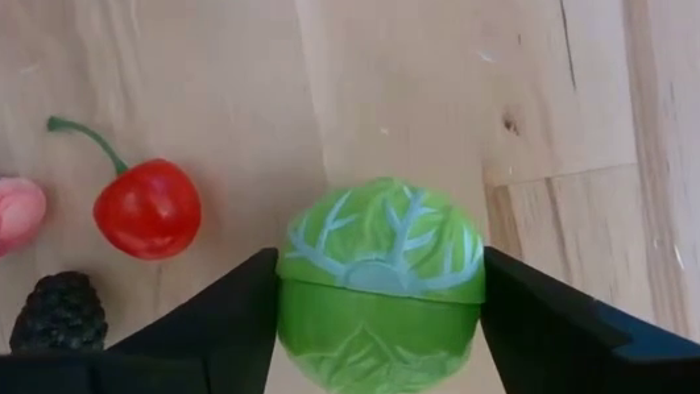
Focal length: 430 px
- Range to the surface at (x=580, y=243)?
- The surface at (x=580, y=243) sits about 5 inches away.
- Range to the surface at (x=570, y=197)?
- The surface at (x=570, y=197) sits about 5 inches away.
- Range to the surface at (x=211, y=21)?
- The surface at (x=211, y=21) sits about 5 inches away.
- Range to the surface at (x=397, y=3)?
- The surface at (x=397, y=3) sits about 5 inches away.
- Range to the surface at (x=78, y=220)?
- The surface at (x=78, y=220) sits about 5 inches away.
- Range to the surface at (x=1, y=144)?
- The surface at (x=1, y=144) sits about 5 inches away.
